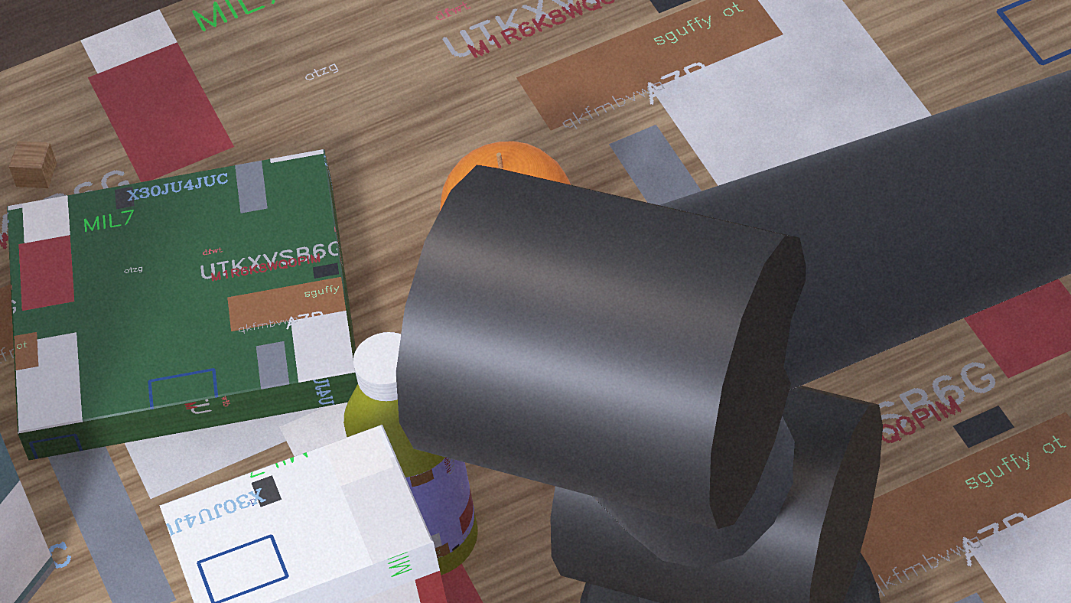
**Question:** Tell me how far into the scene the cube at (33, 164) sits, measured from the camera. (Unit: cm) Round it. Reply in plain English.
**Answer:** The cube at (33, 164) sits about 158 cm away.

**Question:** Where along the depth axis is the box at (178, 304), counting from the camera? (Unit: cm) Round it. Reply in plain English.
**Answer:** Looks like 150 cm.

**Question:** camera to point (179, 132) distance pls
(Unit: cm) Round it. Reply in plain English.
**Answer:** It's 161 cm away.

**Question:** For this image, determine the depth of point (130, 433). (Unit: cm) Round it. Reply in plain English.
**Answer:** I'd say 148 cm.

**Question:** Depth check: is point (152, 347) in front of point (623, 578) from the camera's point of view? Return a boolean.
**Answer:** False

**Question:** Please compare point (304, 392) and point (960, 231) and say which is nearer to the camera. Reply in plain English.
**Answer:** Point (960, 231) is closer.

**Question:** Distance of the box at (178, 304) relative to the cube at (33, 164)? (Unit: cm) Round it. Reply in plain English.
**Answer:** That's roughly 14 cm.

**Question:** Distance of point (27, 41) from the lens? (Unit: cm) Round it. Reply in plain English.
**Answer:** Around 273 cm.

